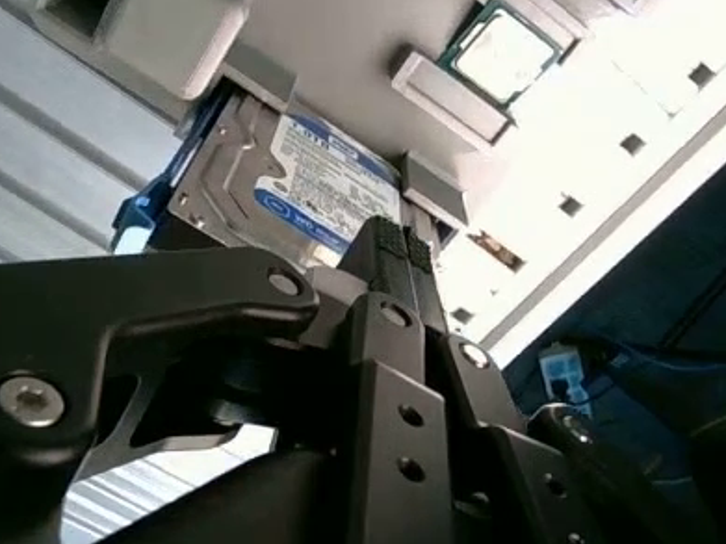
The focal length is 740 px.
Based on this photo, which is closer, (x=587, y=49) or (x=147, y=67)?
(x=147, y=67)

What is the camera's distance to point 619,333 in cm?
135.3

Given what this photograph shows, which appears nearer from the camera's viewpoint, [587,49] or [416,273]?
[416,273]

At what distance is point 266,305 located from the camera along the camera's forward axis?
0.350 ft

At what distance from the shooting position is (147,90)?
0.338m

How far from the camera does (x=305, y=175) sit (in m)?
0.270

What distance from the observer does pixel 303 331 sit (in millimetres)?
114

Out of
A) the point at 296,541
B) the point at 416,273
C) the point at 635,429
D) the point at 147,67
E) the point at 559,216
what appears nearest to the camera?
the point at 296,541

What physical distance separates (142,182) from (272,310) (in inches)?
10.93

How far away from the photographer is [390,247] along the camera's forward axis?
6.18 inches

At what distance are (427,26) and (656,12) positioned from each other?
9.8 cm

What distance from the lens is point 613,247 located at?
0.376 m

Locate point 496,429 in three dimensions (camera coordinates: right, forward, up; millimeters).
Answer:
(19, 103, -22)

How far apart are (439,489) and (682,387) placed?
4.785 ft

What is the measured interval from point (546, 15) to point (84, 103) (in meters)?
0.209

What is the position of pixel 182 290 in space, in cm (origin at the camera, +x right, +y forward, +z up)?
(-2.5, 9.9, -0.3)

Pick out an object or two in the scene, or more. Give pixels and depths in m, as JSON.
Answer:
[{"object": "processor chip", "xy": [502, 56], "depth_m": 0.317}, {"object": "grey holder", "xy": [179, 10], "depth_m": 0.184}, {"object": "disk", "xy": [309, 179], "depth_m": 0.271}]

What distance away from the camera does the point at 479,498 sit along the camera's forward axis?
0.326ft
